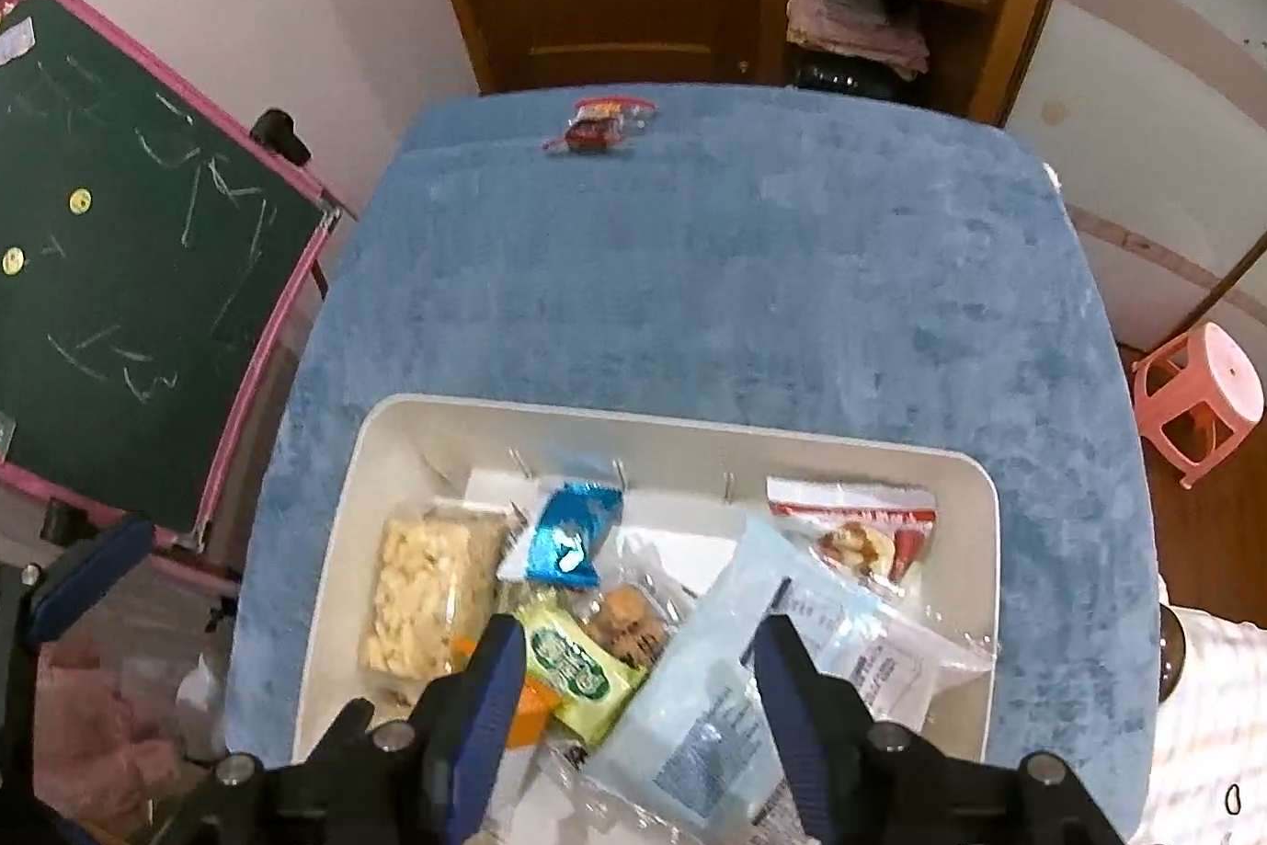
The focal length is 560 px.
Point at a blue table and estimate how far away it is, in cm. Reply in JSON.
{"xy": [730, 280], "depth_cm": 37.5}
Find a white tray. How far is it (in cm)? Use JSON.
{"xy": [978, 611], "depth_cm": 22.0}
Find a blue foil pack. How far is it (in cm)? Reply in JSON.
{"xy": [569, 538], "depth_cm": 28.5}
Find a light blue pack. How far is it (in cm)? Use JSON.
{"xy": [712, 713], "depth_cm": 22.7}
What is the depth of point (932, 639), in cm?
20.6
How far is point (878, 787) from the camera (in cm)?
7.0
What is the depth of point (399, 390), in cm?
37.2
